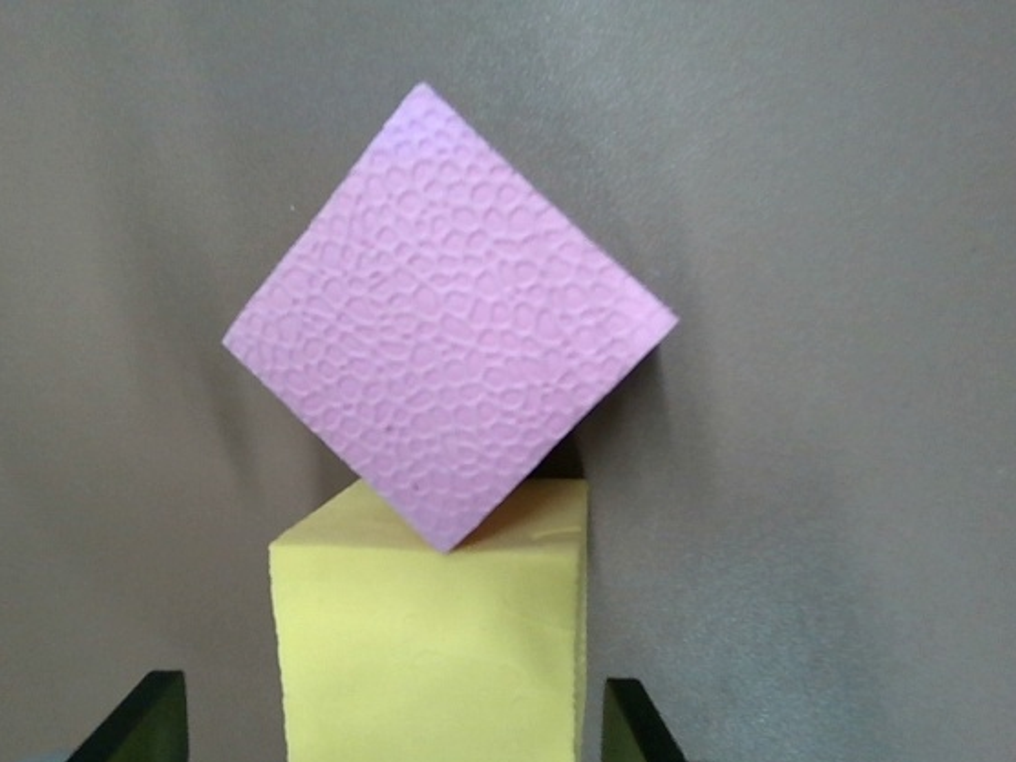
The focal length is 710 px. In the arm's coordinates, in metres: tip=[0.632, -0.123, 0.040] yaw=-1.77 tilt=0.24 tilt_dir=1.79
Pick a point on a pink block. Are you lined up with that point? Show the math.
Pink block: pixel (441, 328)
Going straight down, the gripper lands at: (396, 714)
Gap right in the picture ≈ 0.017 m
Gap up in the picture ≈ 0.088 m
Picture right, in the arm's axes = (cos(yaw), sin(yaw)) = (cos(-1.77), sin(-1.77)) = (-0.198, -0.980)
Picture up, in the arm's axes = (-sin(yaw), cos(yaw)) = (0.980, -0.198)
Move = gap right × picture right + gap up × picture up = 0.017 × (-0.198, -0.980) + 0.088 × (0.980, -0.198) = (0.083, -0.034) m
Target = tip + move = (0.632, -0.123) + (0.083, -0.034) = (0.715, -0.157) m
Distance to move = √(0.083² + (-0.034)²) = 0.090 m
Lined up (within 0.02 m)? 0.090 ≥ 0.02, so no
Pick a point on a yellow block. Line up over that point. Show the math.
Yellow block: pixel (432, 667)
Going straight down, the gripper lands at: (396, 714)
Gap right in the picture ≈ 0.012 m
Gap up in the picture ≈ 0.020 m
Picture right, in the arm's axes = (cos(yaw), sin(yaw)) = (cos(-1.77), sin(-1.77)) = (-0.198, -0.980)
Picture up, in the arm's axes = (-sin(yaw), cos(yaw)) = (0.980, -0.198)
Move = gap right × picture right + gap up × picture up = 0.012 × (-0.198, -0.980) + 0.020 × (0.980, -0.198) = (0.017, -0.016) m
Target = tip + move = (0.632, -0.123) + (0.017, -0.016) = (0.649, -0.139) m
Distance to move = √(0.017² + (-0.016)²) = 0.023 m
Lined up already (within 0.02 m)? 0.023 ≥ 0.02, so no
